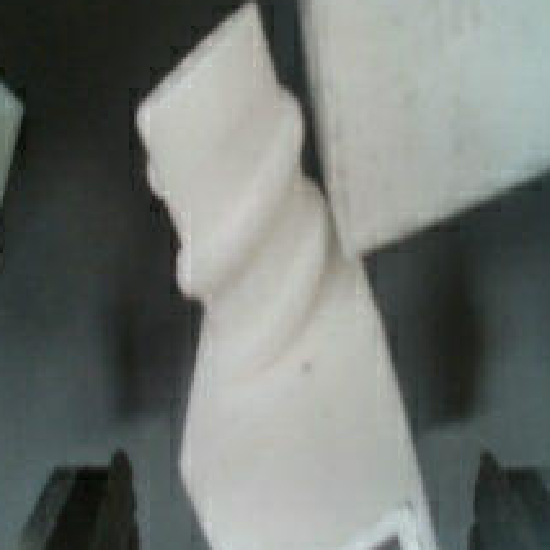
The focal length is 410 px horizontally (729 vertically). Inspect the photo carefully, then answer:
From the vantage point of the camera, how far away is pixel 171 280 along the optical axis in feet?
0.281

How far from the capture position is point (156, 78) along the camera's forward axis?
0.076 m

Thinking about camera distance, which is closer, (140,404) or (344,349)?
(344,349)

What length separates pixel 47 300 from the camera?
0.086m

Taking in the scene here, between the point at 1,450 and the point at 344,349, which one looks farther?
the point at 1,450

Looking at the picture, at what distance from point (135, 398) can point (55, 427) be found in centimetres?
1.9

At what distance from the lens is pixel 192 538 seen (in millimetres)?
101

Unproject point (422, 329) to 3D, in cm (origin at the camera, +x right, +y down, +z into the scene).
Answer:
(3.2, 0.7, 9.0)

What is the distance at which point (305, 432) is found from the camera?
63mm

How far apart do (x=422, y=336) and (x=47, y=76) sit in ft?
0.266

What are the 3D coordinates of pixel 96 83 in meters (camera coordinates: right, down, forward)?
(-0.033, -0.020, 0.076)

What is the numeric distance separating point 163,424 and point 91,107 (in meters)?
0.041

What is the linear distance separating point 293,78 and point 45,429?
0.070 m

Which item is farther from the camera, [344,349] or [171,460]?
[171,460]

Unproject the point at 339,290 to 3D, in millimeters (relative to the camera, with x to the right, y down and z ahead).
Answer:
(10, 1, 64)

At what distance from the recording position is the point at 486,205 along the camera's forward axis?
8.4cm

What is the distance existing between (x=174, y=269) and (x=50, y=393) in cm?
3.3

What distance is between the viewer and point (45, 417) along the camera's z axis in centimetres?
9.2

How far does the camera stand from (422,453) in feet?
0.320

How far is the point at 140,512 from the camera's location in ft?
0.324
